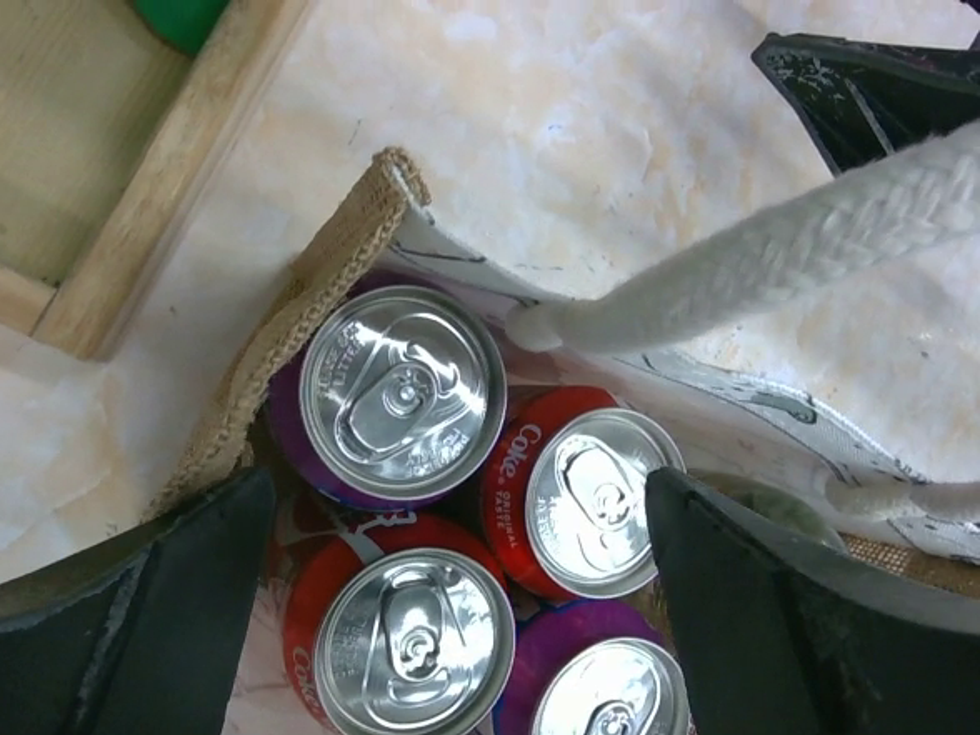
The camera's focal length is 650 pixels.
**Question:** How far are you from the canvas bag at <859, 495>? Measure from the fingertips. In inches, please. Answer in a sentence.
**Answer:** The canvas bag at <859, 495> sits 4.4 inches from the gripper's fingertips.

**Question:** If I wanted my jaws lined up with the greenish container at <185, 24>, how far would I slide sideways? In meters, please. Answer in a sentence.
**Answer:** Centering the tool tip on the greenish container at <185, 24> calls for a sideways translation of 0.096 meters to the left.

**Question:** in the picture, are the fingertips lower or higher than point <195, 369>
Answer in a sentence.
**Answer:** In the picture, the fingertips appear lower than point <195, 369>.

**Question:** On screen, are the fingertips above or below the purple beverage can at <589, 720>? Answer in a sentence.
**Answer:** The fingertips appear above the purple beverage can at <589, 720> in the picture.

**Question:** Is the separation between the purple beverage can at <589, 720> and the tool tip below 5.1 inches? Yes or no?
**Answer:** Yes.

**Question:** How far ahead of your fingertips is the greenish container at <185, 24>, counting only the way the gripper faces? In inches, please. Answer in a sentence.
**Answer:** Ignoring sideways offset, the greenish container at <185, 24> is ahead of the fingertips along the gripper's axis by 6.4 inches.

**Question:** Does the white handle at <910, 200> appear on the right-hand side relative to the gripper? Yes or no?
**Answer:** Yes.

